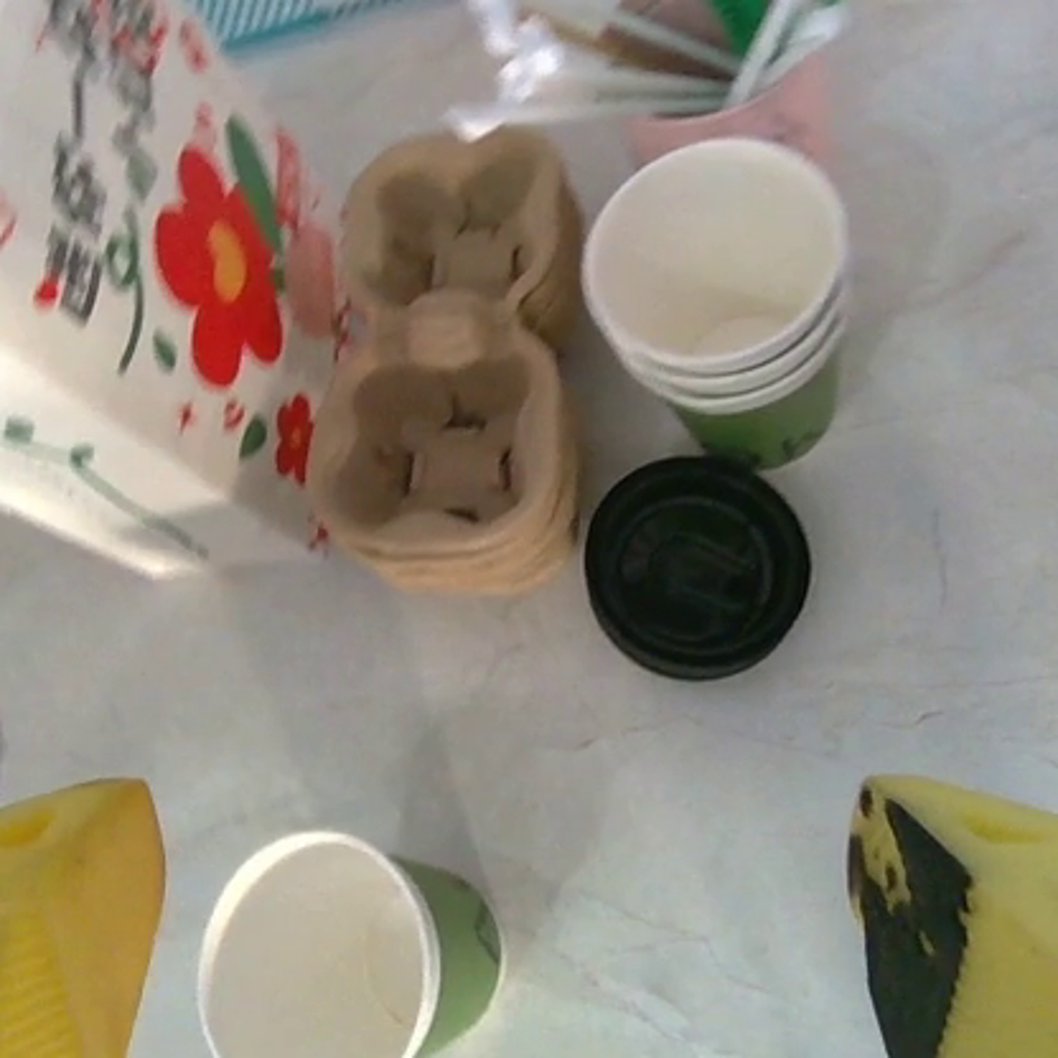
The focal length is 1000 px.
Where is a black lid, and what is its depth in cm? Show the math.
Pixel: (698, 550)
Edges: (615, 488), (775, 648)
Span in pixels = √((775 - 615)² + (648 - 488)²) = 226 px
Physical span ≈ 9.1 cm
Distance from the camera = focal length · physical span / span in pixels = 1000 · 9.1 / 226 = 40.3 cm
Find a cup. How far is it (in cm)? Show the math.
Pixel: (349, 949)
Edges: (204, 944), (499, 944)
Span in pixels = 499 - 204 = 295 px
Physical span ≈ 11.3 cm
Distance from the camera = focal length · physical span / span in pixels = 1000 · 11.3 / 295 = 38.3 cm
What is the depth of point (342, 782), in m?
0.470
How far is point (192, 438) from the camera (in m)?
0.418
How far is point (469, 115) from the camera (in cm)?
33.6
